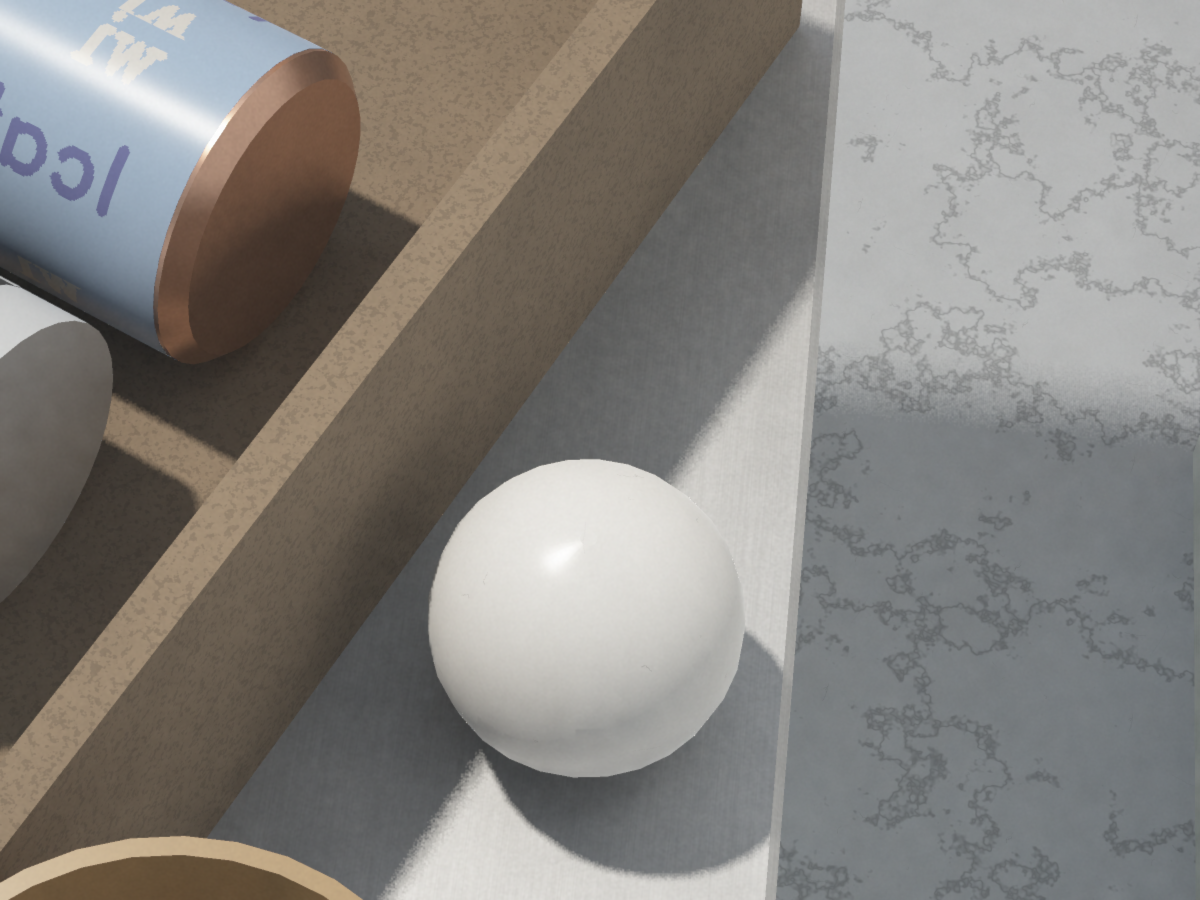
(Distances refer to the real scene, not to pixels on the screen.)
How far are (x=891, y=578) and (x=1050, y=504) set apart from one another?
100 mm

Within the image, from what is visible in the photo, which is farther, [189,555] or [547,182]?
[547,182]

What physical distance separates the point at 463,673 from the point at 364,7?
0.606 feet

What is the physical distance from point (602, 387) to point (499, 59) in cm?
8.4

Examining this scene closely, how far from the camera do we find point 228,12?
0.541 metres

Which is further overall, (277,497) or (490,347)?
(490,347)

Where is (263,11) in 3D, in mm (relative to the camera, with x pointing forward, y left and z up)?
(618, 73, 95)

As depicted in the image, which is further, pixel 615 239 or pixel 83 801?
pixel 615 239

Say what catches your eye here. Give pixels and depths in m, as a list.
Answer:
- ball (586, 618): 0.483 m

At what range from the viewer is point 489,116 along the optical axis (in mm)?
604

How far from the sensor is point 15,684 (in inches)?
20.91

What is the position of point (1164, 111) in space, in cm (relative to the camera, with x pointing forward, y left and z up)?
(169.4, -33.4, 20.1)

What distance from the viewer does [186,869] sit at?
1.397ft

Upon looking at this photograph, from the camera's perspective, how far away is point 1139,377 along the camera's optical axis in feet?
5.231

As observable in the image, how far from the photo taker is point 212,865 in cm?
42.4

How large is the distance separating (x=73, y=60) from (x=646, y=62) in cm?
10.6

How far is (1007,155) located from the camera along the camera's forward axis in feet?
5.495

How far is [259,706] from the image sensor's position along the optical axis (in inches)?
20.14
